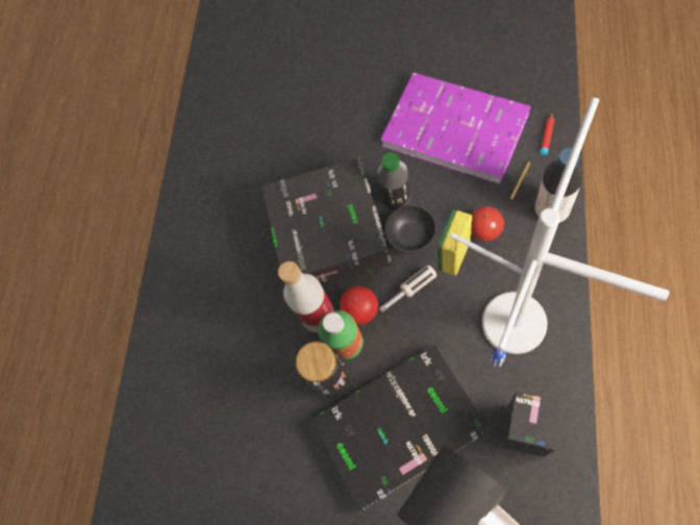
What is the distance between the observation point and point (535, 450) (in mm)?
956

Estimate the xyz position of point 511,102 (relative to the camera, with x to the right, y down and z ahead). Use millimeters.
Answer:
(309, -305, 1224)

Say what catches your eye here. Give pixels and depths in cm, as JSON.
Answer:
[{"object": "bowl", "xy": [410, 228], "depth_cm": 118.2}, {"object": "bottle", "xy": [394, 181], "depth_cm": 111.1}, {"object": "marker", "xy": [547, 134], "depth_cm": 120.1}, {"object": "screwdriver", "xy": [413, 285], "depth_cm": 111.8}]

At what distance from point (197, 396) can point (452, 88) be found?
0.749 m

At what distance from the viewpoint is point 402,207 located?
1.171 m

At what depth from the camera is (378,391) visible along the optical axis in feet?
3.470

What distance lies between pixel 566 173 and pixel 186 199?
0.766 metres

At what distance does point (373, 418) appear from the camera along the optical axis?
1.043m

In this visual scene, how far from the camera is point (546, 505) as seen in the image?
38.84 inches

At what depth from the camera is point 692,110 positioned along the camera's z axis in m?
2.019

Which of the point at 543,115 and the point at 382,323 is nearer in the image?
the point at 382,323

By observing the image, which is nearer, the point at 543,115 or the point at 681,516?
the point at 543,115

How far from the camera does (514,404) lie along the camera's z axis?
36.43 inches

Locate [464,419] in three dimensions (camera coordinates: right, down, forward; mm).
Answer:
(181, 249, 1022)

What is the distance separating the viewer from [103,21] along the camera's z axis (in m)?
2.512

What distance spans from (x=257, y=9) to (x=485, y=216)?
28.35 inches

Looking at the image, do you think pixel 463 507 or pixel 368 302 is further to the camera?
pixel 368 302

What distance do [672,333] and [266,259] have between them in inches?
48.12
